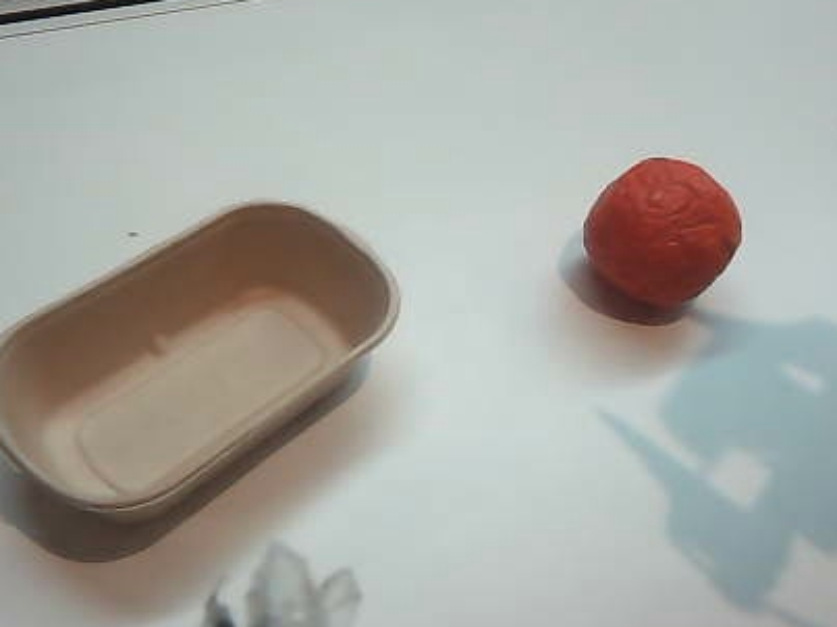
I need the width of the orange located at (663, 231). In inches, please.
2.9 inches
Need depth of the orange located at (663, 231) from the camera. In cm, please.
46.1 centimeters
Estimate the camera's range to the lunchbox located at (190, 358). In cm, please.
47.1 centimeters
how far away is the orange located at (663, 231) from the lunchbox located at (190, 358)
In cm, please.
24.1 centimeters
